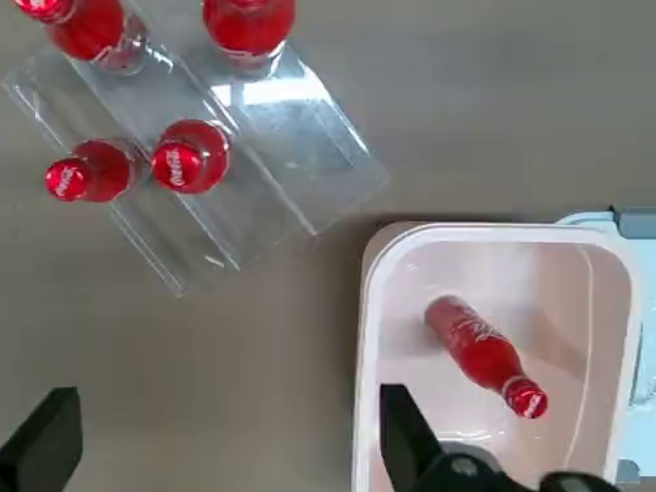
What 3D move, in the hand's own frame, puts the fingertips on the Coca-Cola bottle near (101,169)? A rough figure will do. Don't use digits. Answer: left by four inches / up by two inches / forward by eight inches
